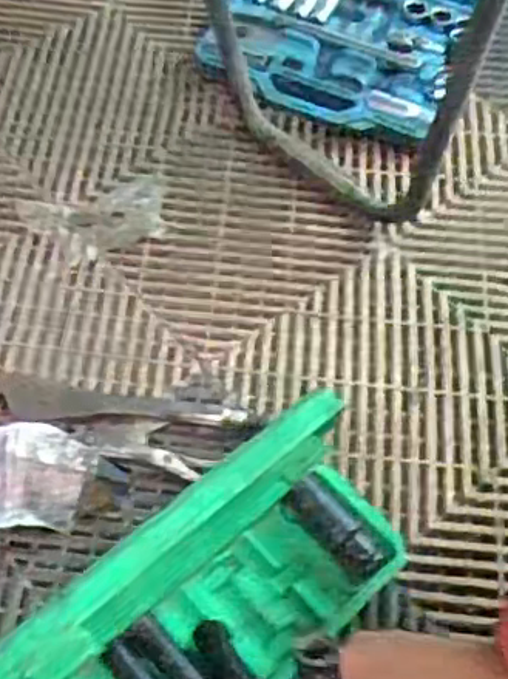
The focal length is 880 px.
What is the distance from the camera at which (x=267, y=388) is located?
0.684 meters

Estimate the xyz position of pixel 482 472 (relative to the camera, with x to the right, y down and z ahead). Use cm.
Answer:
(16.9, 9.9, 66.0)

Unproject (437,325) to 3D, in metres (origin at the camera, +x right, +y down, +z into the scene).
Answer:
(0.149, -0.011, 0.728)

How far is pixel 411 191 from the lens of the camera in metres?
0.807

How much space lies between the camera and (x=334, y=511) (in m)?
0.605

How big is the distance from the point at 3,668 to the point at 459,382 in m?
0.415

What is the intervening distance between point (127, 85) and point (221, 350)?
0.981 feet

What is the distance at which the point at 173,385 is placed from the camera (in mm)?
677

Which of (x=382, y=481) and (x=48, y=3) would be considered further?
(x=48, y=3)

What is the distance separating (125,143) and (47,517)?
0.360m

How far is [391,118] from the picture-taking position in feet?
2.685

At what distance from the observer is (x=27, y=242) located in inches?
28.91

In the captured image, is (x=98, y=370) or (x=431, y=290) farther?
(x=431, y=290)

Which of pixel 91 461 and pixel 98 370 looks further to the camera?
pixel 98 370

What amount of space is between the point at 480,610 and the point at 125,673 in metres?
0.246

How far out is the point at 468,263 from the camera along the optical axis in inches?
30.30

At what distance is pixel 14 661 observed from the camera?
0.433 m

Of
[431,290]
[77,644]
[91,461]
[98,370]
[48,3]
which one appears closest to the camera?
[77,644]

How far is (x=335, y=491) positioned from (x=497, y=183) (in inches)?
14.32

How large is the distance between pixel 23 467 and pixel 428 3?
617 millimetres

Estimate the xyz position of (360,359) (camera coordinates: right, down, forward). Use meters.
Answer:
(0.084, 0.016, 0.705)

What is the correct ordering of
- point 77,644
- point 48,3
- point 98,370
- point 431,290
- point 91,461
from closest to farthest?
point 77,644, point 91,461, point 98,370, point 431,290, point 48,3

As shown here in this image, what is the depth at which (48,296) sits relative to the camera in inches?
27.83
